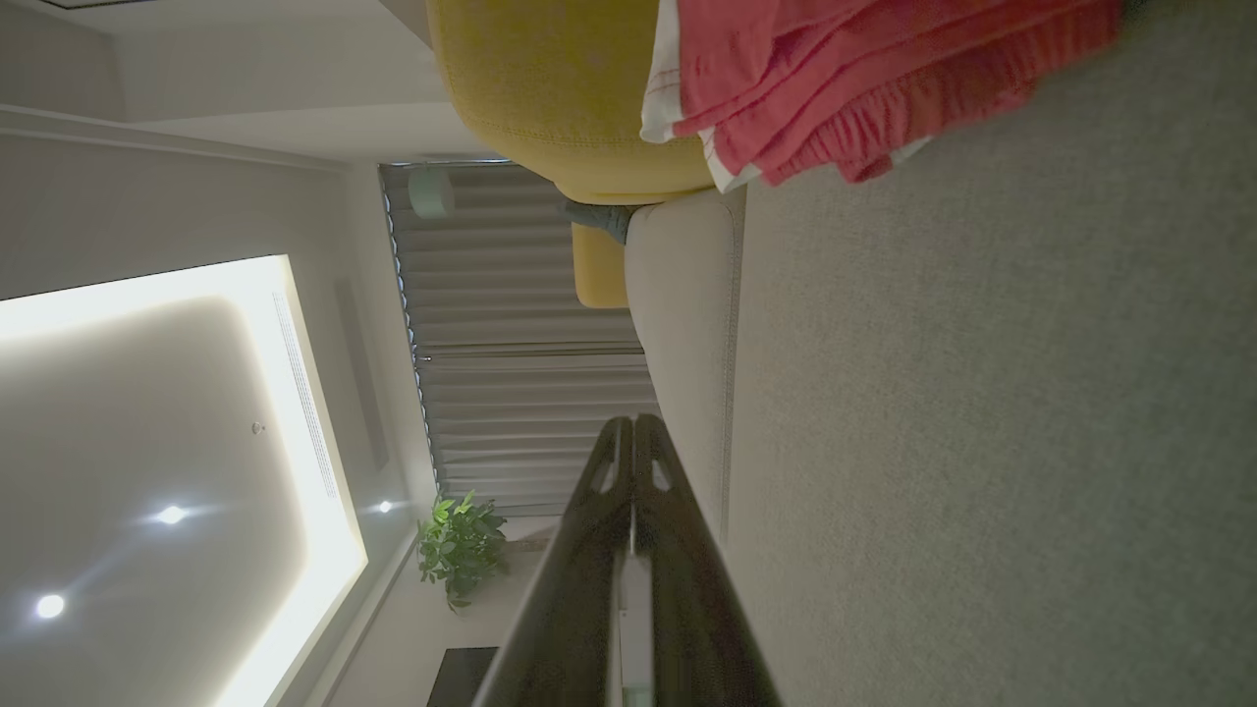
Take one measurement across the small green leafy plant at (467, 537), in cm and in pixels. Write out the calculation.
Physical span: about 76.6 cm
Edge pixels: (421, 580), (494, 513)
Span in the image = sqrt((494 - 421)^2 + (580 - 513)^2) = 99 px
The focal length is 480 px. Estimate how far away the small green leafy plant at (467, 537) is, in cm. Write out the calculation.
Distance = focal length * physical span / span in the image = 480 * 76.6 / 99 = 371.4 cm
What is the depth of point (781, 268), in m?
0.297
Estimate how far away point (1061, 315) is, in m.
0.121
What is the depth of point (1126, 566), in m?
0.109
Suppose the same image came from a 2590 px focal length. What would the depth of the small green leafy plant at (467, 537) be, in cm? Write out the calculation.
Distance = focal length * physical span / span in the image = 2590 * 76.6 / 99 = 2004.0 cm
